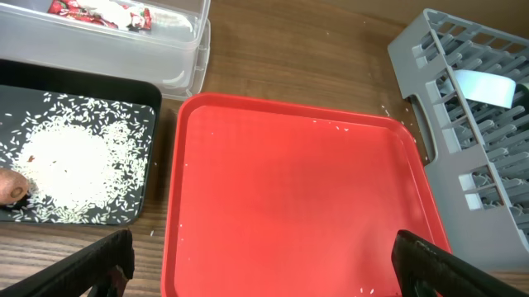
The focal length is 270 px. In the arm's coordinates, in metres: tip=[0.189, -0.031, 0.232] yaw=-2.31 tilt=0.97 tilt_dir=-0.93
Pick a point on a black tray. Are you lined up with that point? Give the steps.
Black tray: at (41, 79)
Spot straight below the gripper: (203, 274)
Error right in the image ≈ -0.225 m
Error up in the image ≈ 0.211 m
Image right, in the arm's axes = (cos(yaw), sin(yaw)) = (cos(-2.31), sin(-2.31)) = (-0.674, -0.739)
Image up, in the arm's axes = (-sin(yaw), cos(yaw)) = (0.739, -0.674)
Move = error right × image right + error up × image up = -0.225 × (-0.674, -0.739) + 0.211 × (0.739, -0.674) = (0.308, 0.024) m
Goal = tip + move = (0.189, -0.031) + (0.308, 0.024) = (0.497, -0.007) m
Length of the move = √(0.308² + 0.024²) = 0.309 m
Lined up (within 0.02 m)? 0.309 ≥ 0.02, so no
